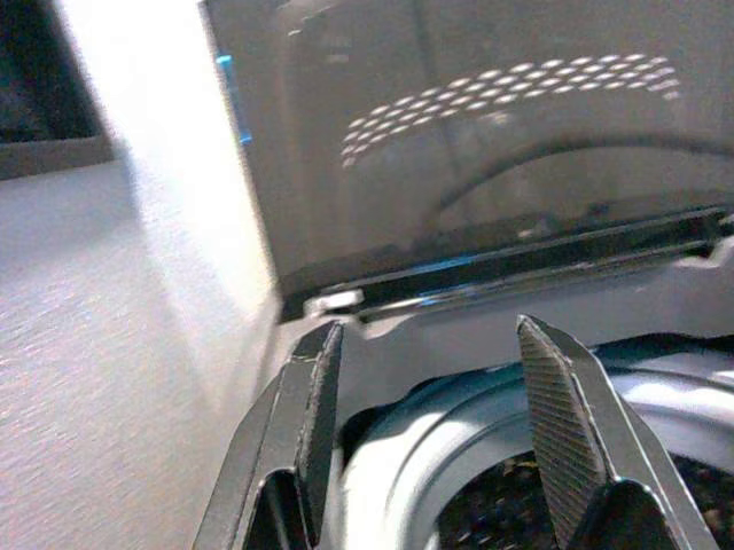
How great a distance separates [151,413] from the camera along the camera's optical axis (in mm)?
473

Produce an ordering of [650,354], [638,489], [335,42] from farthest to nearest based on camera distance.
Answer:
1. [650,354]
2. [335,42]
3. [638,489]

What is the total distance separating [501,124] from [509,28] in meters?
0.069

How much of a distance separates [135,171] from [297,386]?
52.7 centimetres

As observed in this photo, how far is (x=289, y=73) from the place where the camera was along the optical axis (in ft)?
1.144

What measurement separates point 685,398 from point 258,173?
425 mm

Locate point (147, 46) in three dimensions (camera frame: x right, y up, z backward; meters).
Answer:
(-0.256, 0.261, -0.532)

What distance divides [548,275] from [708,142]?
179 mm

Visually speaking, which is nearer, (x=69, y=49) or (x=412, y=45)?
(x=412, y=45)

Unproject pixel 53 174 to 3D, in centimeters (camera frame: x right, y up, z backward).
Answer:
(-26.9, 8.4, -39.3)

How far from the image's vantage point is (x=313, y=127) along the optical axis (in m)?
0.362

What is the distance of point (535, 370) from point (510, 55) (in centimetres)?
32.0

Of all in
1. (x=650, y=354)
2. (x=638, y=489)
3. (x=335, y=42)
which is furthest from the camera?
(x=650, y=354)

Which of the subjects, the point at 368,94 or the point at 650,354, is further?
the point at 650,354

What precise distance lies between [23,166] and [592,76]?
440mm

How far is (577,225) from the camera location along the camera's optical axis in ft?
1.326

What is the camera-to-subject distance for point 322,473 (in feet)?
0.275

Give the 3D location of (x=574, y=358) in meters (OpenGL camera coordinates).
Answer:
(0.038, -0.016, -0.087)

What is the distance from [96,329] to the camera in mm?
415

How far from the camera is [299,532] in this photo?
7.5cm

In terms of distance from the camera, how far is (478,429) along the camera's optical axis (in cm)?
43.5

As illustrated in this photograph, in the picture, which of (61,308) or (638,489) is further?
(61,308)

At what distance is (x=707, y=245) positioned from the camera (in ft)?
1.215
